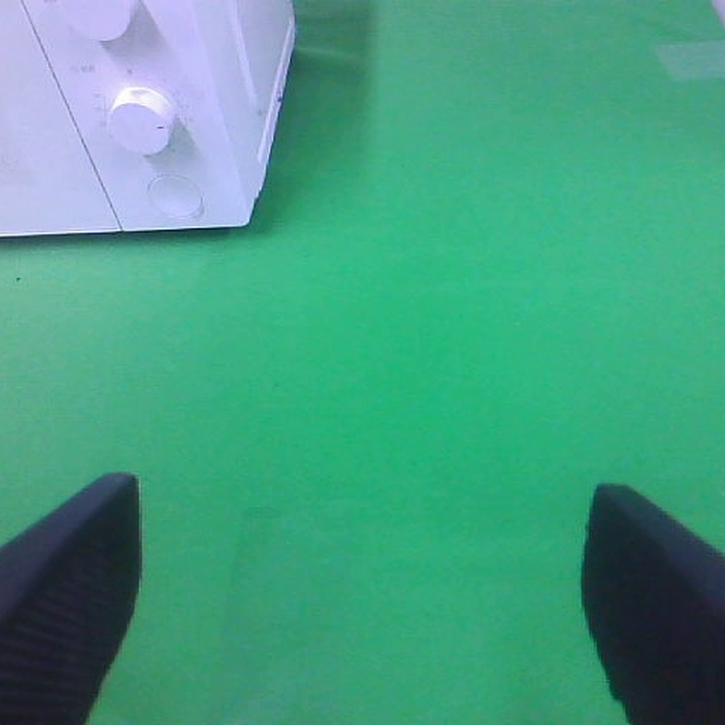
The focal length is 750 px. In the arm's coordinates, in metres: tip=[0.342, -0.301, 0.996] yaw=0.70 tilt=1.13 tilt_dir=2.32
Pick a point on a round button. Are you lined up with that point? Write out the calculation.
Round button: at (142, 117)
Going straight down, the gripper lands: below the image
Error right in the image ≈ -0.135 m
Error up in the image ≈ 0.336 m
Image right, in the arm's axes = (cos(yaw), sin(yaw)) = (cos(0.70), sin(0.70)) = (0.765, 0.644)
Image up, in the arm's axes = (-sin(yaw), cos(yaw)) = (-0.644, 0.765)
Move = error right × image right + error up × image up = -0.135 × (0.765, 0.644) + 0.336 × (-0.644, 0.765) = (-0.320, 0.170) m
Goal = tip + move = (0.342, -0.301) + (-0.320, 0.170) = (0.022, -0.131) m
Distance to move = √((-0.320)² + 0.170²) = 0.362 m
Lined up (within 0.02 m)? 0.362 ≥ 0.02, so no
